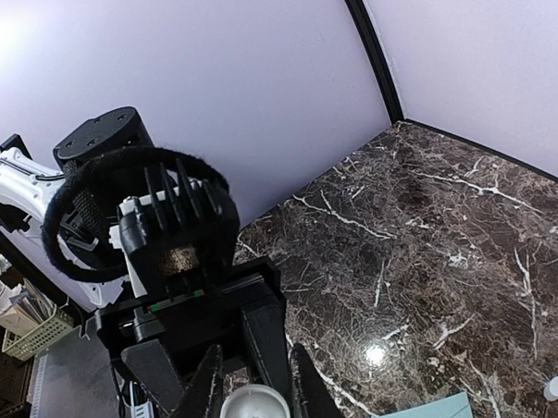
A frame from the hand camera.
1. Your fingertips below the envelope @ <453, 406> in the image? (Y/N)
N.
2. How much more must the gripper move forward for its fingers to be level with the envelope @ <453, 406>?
66 millimetres.
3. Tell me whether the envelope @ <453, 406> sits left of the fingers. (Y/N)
N.
